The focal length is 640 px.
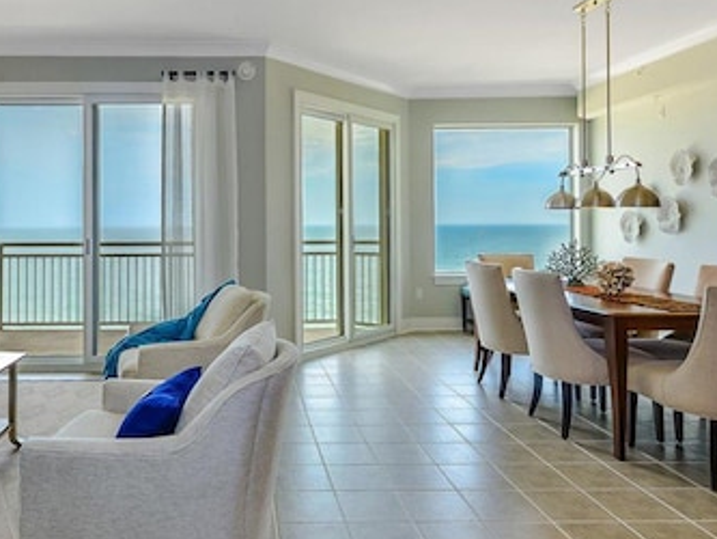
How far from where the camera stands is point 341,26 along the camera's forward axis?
4889mm

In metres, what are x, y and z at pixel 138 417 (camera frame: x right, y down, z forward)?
(-0.67, 0.44, 1.86)

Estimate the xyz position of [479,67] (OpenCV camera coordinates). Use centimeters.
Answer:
(109, -195, 650)

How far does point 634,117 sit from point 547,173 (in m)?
1.15

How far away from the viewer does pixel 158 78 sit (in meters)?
4.97

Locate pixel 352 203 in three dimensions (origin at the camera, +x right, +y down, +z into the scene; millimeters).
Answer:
(-111, -655, 6448)

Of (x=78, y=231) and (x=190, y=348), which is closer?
(x=190, y=348)

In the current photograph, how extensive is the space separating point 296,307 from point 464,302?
2.41 m

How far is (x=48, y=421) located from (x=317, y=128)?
3.62 metres

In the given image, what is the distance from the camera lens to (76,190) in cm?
489

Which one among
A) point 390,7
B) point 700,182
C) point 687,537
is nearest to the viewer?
point 687,537

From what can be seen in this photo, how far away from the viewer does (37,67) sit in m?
4.72

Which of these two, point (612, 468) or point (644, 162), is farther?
point (644, 162)

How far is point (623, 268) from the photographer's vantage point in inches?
179

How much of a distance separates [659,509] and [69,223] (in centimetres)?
424

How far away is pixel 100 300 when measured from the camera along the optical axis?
5011 millimetres

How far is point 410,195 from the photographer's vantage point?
7.35 m

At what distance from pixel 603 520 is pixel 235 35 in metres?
3.99

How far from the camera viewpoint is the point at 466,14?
4755mm

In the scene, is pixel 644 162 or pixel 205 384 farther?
pixel 644 162

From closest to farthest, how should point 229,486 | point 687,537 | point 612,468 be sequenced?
point 229,486 < point 687,537 < point 612,468

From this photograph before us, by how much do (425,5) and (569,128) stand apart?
3.62 m

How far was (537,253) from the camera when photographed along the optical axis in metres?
7.94
